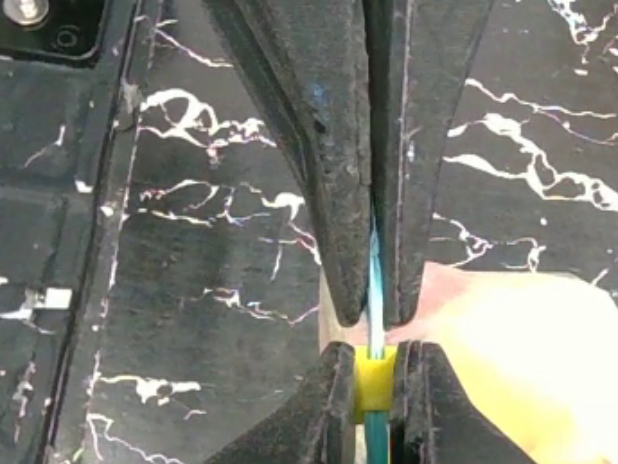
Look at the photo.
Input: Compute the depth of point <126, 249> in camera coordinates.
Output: 37.1 centimeters
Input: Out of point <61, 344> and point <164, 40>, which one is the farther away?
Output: point <164, 40>
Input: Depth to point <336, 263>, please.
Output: 13.8 centimeters
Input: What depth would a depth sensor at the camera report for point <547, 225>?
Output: 39.7 centimeters
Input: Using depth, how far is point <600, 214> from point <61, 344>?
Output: 27.3 centimeters
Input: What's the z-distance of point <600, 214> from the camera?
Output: 40.2 centimeters
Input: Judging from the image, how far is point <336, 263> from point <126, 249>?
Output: 24.8 centimeters
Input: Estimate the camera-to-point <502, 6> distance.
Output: 44.0 centimeters
